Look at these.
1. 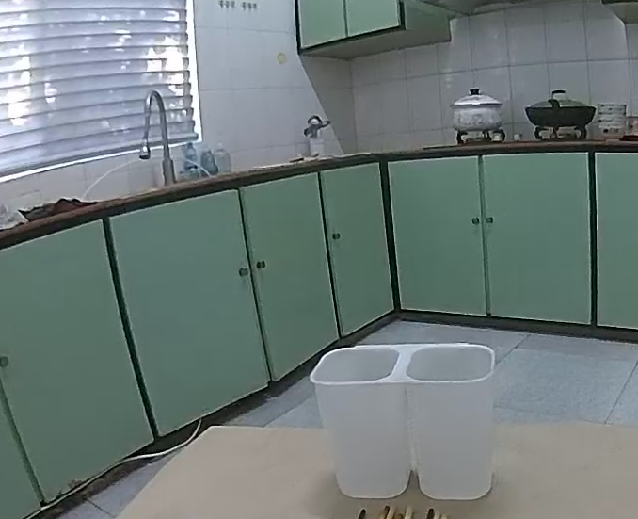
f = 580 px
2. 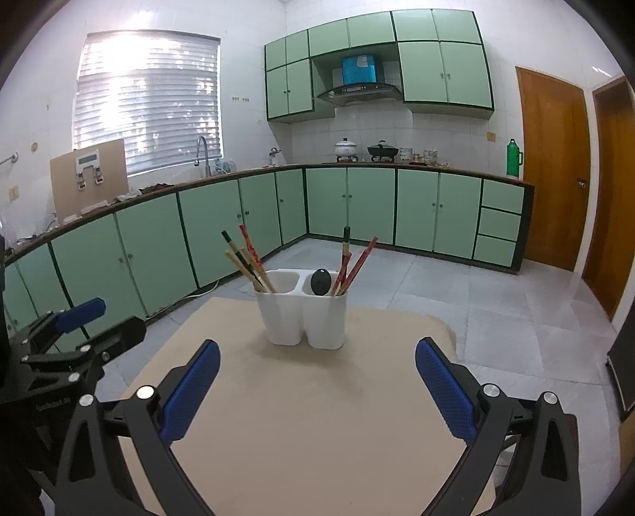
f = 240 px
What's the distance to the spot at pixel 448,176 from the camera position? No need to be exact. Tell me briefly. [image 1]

It's roughly 2.4 m from the lens.

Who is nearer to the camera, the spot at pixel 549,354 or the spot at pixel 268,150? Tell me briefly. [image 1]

The nearer one is the spot at pixel 549,354.

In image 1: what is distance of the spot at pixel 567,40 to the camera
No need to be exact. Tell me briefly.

Estimated at 2.4 m.

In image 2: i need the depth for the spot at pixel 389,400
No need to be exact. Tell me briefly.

Depth: 0.3 m.

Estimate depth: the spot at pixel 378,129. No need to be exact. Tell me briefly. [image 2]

The depth is 2.2 m.

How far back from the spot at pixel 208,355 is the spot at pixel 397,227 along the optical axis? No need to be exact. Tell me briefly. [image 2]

Around 1.9 m deeper.

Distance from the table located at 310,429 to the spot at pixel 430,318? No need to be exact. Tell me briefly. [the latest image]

Roughly 0.3 m.

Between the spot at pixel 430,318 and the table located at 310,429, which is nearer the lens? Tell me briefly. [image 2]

Should be the table located at 310,429.

